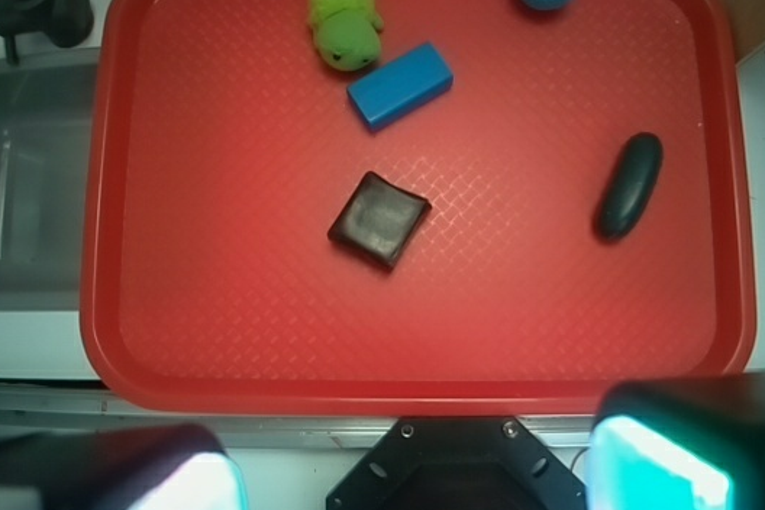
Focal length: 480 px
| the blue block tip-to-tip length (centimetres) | 6.2 |
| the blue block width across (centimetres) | 3.2 |
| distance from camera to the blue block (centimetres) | 28.5 |
